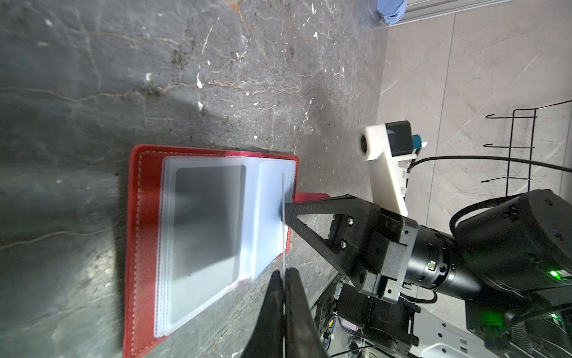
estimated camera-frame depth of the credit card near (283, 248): 201 millimetres
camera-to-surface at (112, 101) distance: 90 millimetres
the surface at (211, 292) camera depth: 138 millimetres
